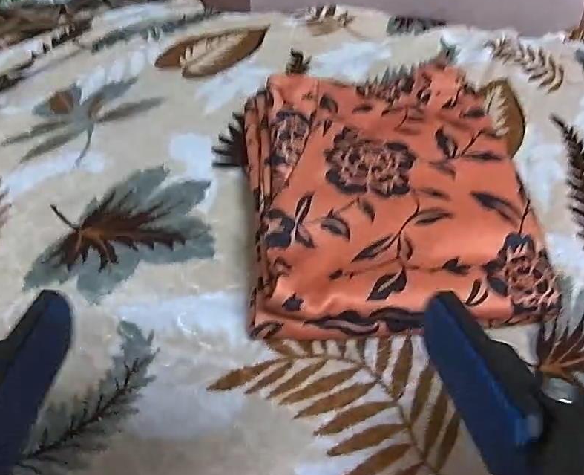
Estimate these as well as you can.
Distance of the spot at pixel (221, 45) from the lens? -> Close to 21.8 in.
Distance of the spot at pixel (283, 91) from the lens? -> Close to 16.5 in.
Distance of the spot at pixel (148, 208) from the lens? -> Close to 15.1 in.
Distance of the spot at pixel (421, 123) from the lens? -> Close to 16.7 in.
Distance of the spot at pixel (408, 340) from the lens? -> Close to 12.9 in.
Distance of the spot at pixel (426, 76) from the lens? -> Close to 18.5 in.
